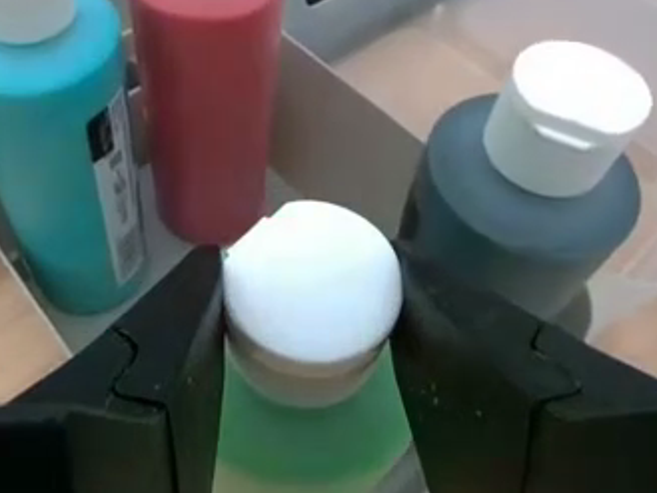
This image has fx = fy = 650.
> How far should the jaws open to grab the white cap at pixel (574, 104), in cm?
Approximately 2.6 centimetres.
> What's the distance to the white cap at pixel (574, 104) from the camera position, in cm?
Roughly 12.9 centimetres.
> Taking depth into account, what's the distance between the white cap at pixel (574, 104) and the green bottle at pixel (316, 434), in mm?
Best guess: 81 millimetres.
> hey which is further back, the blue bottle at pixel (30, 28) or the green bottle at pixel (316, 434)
The blue bottle is farther.
